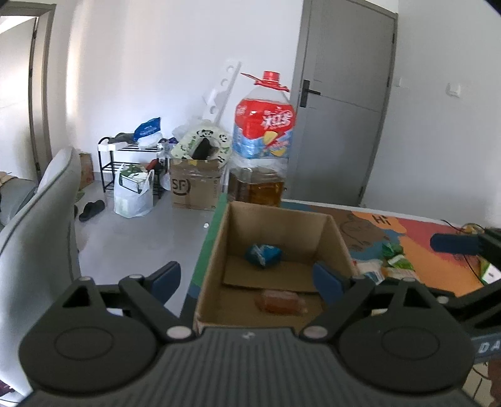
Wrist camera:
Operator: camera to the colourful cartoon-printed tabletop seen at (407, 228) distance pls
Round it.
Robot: 54 centimeters.
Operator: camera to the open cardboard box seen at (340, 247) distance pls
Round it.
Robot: 28 centimeters.
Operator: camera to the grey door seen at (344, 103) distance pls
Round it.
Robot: 169 centimeters.
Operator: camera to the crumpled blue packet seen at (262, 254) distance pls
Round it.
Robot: 34 centimeters.
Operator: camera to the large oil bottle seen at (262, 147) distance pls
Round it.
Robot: 40 centimeters.
